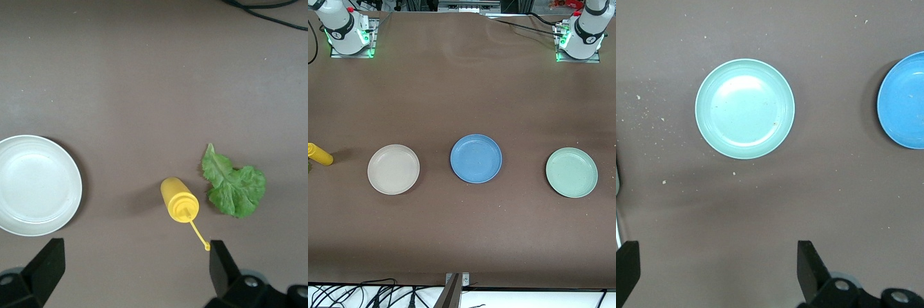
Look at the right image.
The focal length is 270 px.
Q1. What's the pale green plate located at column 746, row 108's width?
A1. Probably around 20 cm.

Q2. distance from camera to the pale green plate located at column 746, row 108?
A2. Somewhere near 55 cm.

